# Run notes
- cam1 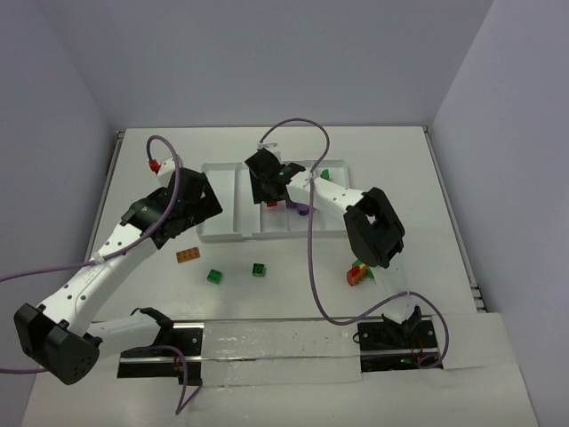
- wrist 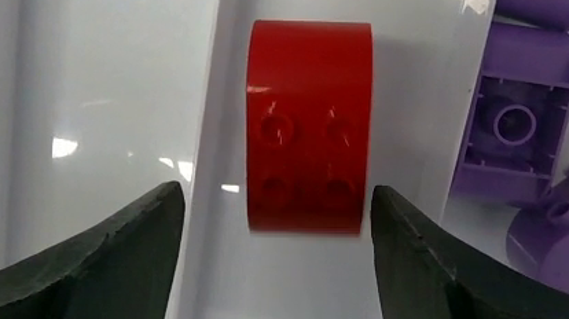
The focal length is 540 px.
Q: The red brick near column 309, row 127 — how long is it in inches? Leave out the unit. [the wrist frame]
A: 2.3
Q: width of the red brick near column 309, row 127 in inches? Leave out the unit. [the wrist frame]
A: 1.3
